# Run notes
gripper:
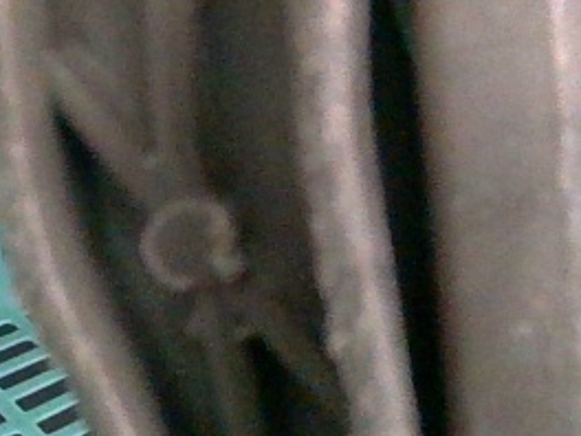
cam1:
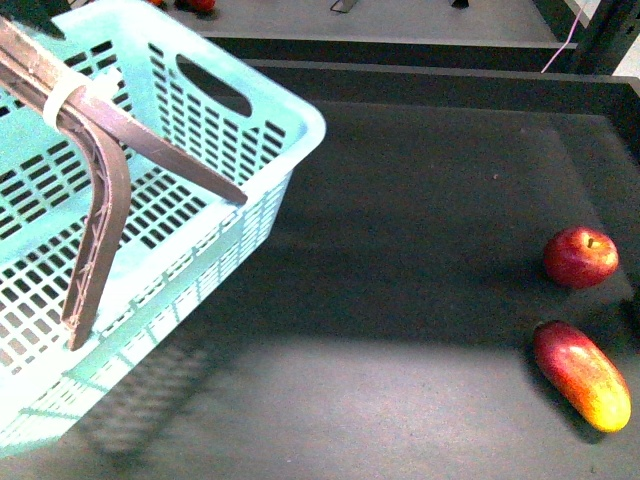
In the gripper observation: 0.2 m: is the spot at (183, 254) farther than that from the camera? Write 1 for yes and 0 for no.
0
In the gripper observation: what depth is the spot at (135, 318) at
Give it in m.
0.084
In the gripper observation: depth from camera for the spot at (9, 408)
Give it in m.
0.296
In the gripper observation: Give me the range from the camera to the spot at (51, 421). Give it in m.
0.290
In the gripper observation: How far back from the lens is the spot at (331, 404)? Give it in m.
0.084
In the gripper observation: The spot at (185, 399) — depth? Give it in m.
0.085
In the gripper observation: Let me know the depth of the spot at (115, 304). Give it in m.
0.084
